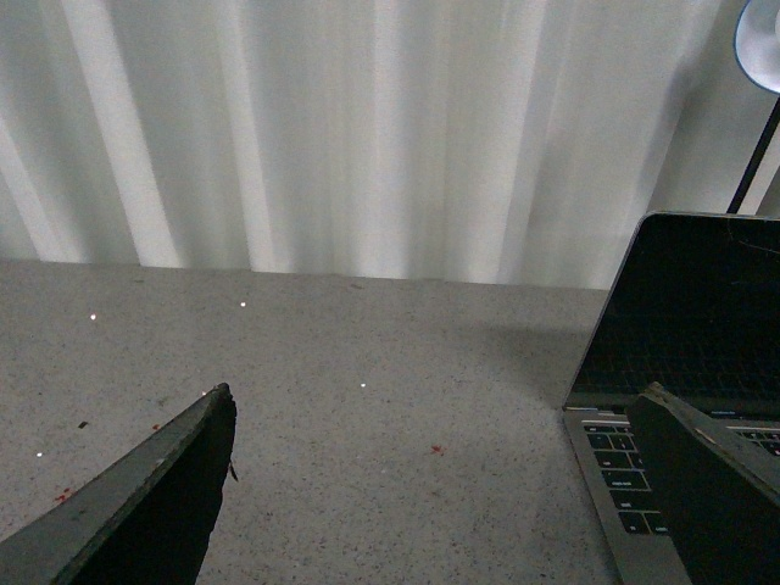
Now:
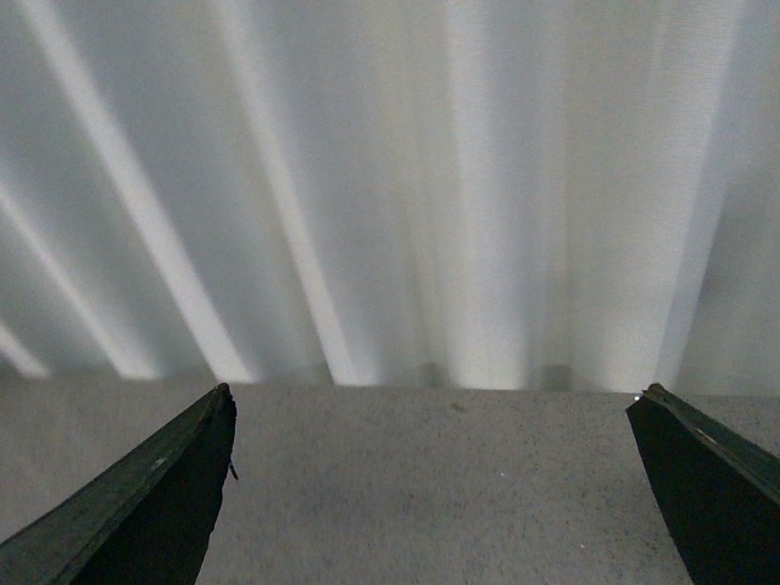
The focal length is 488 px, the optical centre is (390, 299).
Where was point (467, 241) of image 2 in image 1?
[375, 143]
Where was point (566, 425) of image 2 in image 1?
[435, 301]
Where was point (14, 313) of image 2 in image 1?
out of view
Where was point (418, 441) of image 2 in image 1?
[323, 308]
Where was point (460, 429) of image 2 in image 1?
[356, 302]
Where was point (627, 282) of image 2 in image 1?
[483, 189]
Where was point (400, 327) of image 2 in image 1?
[315, 218]
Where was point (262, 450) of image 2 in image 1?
[188, 312]
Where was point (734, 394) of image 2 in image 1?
[550, 290]
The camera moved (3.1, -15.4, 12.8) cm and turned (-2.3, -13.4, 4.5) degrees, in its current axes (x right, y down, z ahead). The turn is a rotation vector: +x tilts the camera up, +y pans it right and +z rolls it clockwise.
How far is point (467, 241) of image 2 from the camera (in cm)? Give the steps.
Same point in image 1: (375, 143)
Lens distortion: small
Without the rotation = (375, 143) rotated by (2.3, 13.4, -4.5) degrees = (477, 115)
Disparity in y = 115 - 241 = -126 px
Pixels from centre = 115 - 299 = -184 px
Depth = (focal length * move down - pixels from centre * move ahead) / disparity = (488 * (-15.4) - (-184) * 12.8) / (-126) = (-7515.2 - (-2355.2)) / (-126) = -5160 / (-126) = 41.0 cm
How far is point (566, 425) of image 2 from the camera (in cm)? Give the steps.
Same point in image 1: (435, 301)
Lens distortion: small
Without the rotation = (435, 301) rotated by (2.3, 13.4, -4.5) degrees = (554, 273)
Disparity in y = 273 - 425 = -152 px
Pixels from centre = 273 - 299 = -26 px
Depth = (focal length * move down - pixels from centre * move ahead) / disparity = (488 * (-15.4) - (-26) * 12.8) / (-152) = (-7515.2 - (-332.8)) / (-152) = -7182.4 / (-152) = 47.3 cm
